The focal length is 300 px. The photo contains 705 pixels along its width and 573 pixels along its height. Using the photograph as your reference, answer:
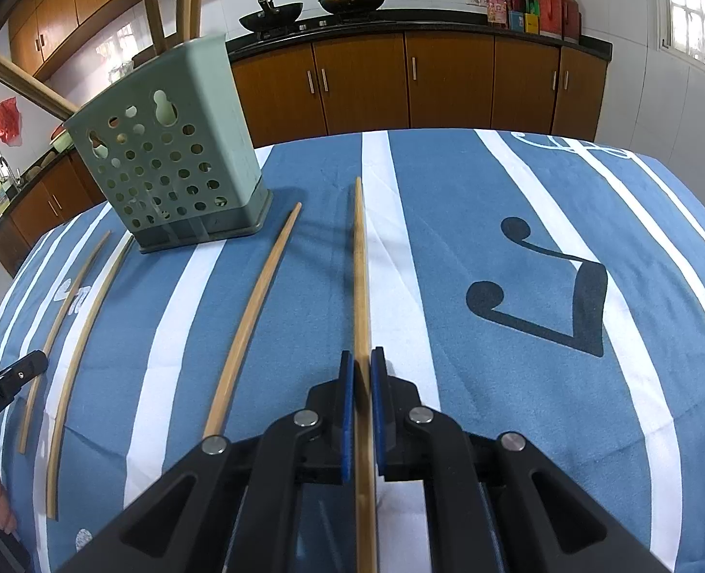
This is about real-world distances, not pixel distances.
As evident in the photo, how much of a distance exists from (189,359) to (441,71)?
4.497 ft

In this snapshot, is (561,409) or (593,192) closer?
(561,409)

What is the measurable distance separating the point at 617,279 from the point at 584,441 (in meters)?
0.114

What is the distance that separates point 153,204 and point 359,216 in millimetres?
158

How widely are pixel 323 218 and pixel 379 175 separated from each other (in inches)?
2.72

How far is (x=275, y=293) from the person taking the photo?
16.6 centimetres

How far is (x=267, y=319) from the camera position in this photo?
15.5 cm

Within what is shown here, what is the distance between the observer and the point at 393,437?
0.223 feet

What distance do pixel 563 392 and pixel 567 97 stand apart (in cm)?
168.5

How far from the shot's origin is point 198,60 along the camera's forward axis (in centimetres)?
11.0

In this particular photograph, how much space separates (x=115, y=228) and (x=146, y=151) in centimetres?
19.4

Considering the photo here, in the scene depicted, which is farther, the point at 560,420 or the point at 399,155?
the point at 399,155

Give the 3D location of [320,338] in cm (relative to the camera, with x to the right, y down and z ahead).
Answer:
(-1.6, 2.5, 14.3)

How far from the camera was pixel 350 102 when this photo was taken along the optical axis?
3.644ft

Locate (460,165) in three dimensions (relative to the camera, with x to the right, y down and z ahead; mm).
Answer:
(96, -109, 239)

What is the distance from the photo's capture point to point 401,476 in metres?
0.062

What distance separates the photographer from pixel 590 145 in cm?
27.2

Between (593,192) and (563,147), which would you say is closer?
(593,192)

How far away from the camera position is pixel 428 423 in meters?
0.070

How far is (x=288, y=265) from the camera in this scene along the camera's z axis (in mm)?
179

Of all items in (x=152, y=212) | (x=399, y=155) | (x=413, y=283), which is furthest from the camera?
(x=399, y=155)

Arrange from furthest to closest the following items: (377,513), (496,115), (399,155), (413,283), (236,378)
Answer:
(496,115) > (399,155) > (413,283) > (236,378) > (377,513)

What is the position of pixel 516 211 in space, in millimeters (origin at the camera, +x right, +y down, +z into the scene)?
(119, -55, 190)
